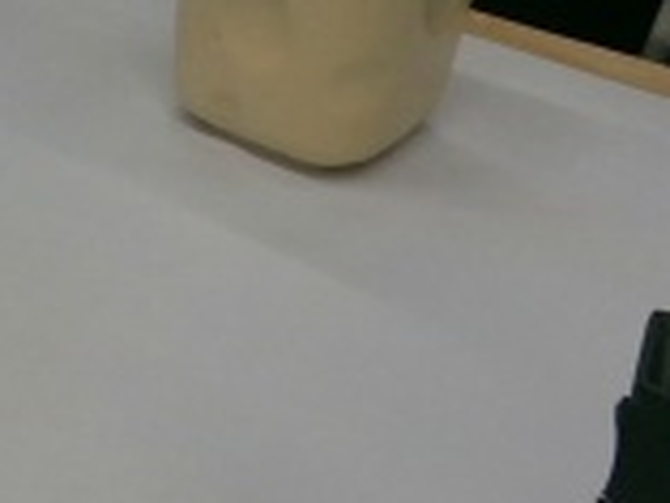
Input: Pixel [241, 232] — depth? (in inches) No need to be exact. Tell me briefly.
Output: Approximately 11 inches.
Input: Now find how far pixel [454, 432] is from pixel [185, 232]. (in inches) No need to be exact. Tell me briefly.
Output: Around 4 inches, point to point.
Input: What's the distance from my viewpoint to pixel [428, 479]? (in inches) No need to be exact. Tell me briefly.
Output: Maybe 9 inches.
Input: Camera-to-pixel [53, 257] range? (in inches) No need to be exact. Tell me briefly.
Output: Depth: 10 inches.
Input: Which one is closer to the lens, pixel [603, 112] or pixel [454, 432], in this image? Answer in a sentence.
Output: That would be pixel [454, 432].
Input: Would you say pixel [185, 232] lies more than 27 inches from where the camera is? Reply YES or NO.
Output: NO
